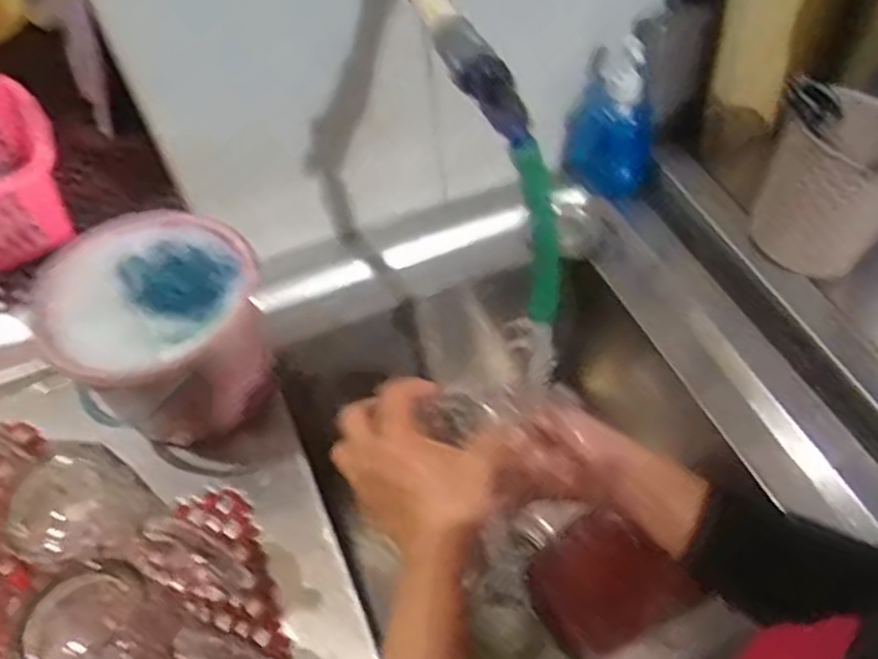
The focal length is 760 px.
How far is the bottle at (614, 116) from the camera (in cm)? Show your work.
Edges: (627, 34), (613, 199)
Physical span ≈ 18.3 cm
Apparent span = √((627 − 613)² + (199 − 34)²) = 166 px
Distance from the camera = focal length × physical span ÷ apparent span = 760 × 18.3 ÷ 166 = 83.8 cm
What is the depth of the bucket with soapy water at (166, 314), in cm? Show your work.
Edges: (31, 328), (262, 328)
Physical span ≈ 20.0 cm
Apparent span = 262 − 31 = 231 px
Distance from the camera = focal length × physical span ÷ apparent span = 760 × 20.0 ÷ 231 = 65.8 cm
